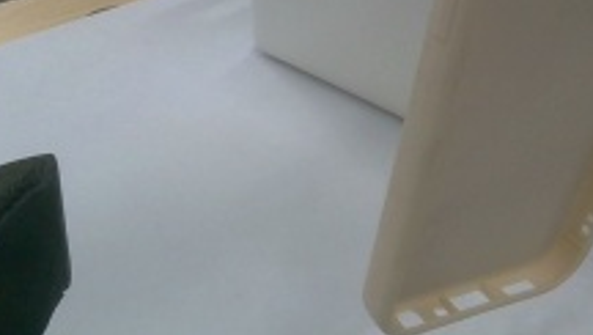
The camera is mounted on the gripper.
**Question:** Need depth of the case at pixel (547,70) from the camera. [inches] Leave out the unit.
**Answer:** 6.0

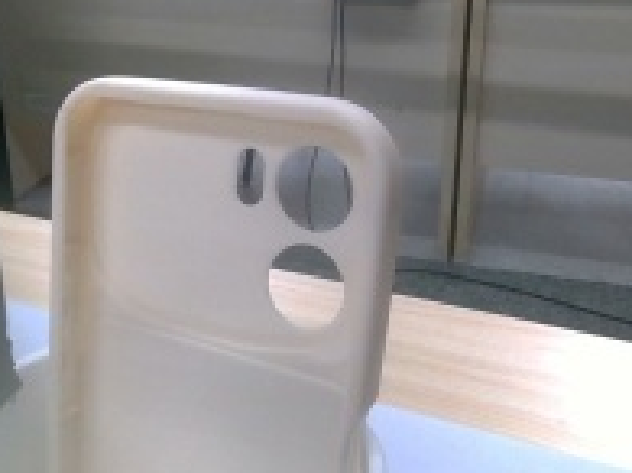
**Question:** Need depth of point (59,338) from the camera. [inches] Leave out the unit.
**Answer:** 6.6

